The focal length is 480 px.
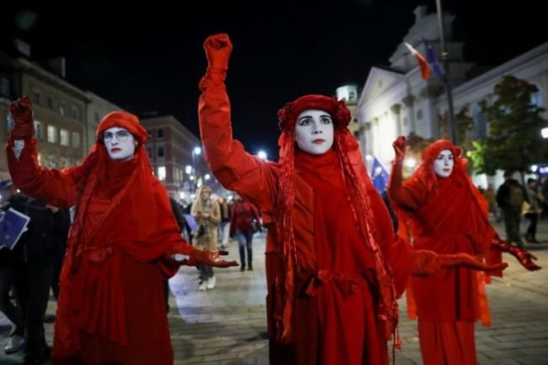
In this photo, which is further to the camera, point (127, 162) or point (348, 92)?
point (348, 92)

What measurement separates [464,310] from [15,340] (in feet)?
15.4

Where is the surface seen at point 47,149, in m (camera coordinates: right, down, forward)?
(-18.32, -2.66, 39.12)

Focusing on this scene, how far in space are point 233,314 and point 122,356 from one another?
3.70m

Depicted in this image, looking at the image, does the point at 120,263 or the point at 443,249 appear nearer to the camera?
the point at 120,263

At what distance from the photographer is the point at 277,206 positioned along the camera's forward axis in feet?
8.34

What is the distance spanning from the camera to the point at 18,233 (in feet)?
16.4

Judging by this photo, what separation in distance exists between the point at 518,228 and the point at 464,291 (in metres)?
9.51

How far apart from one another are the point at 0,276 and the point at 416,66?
4672 cm

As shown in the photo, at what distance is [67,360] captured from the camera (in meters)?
3.06

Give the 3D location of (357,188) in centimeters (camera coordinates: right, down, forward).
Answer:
(45, 3, 263)

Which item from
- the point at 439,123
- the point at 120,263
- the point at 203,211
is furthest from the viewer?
the point at 439,123

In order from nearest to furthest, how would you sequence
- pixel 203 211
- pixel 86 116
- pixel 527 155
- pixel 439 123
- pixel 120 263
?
pixel 120 263, pixel 203 211, pixel 527 155, pixel 439 123, pixel 86 116

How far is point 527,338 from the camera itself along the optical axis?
16.3 feet

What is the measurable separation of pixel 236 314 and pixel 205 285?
239cm

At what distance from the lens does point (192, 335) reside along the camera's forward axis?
5750 mm

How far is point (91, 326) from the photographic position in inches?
121

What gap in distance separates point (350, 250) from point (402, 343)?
303cm

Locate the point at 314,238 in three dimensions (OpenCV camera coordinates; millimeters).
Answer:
(214, 295, 2525)

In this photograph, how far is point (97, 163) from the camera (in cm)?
349

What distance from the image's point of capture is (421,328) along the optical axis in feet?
13.3

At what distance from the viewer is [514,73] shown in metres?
29.0

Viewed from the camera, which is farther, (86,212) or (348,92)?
(348,92)
